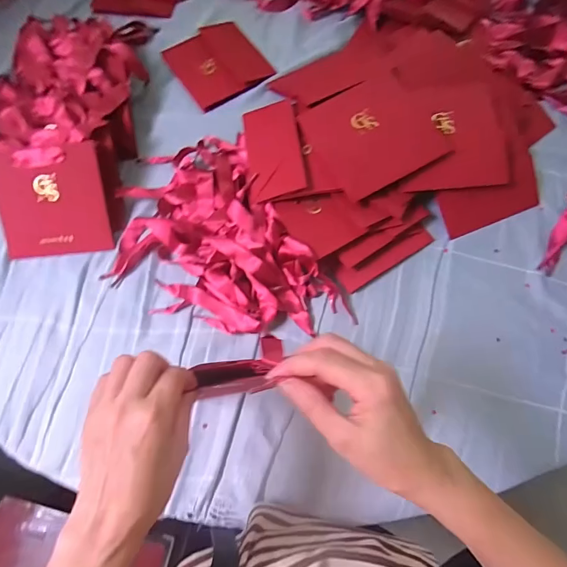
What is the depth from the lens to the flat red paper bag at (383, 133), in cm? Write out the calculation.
Edges: (320, 161), (423, 107)
Actual size across the line of sight ≈ 14.6 cm
Apparent size = √((423 - 320)² + (161 - 107)²) = 116 px
Focal length ≈ 380 px
Depth = focal length × actual size / apparent size = 380 × 14.6 / 116 = 47.8 cm
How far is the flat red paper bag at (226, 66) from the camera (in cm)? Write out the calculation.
Edges: (183, 86), (252, 43)
Actual size across the line of sight ≈ 13.1 cm
Apparent size = √((252 - 183)² + (86 - 43)²) = 81 px
Depth = focal length × actual size / apparent size = 380 × 13.1 / 81 = 61.5 cm
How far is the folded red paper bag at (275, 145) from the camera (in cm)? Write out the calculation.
Edges: (264, 106), (281, 196)
Actual size across the line of sight ≈ 11.6 cm
Apparent size = √((281 - 264)² + (196 - 106)²) = 92 px
Depth = focal length × actual size / apparent size = 380 × 11.6 / 92 = 47.9 cm
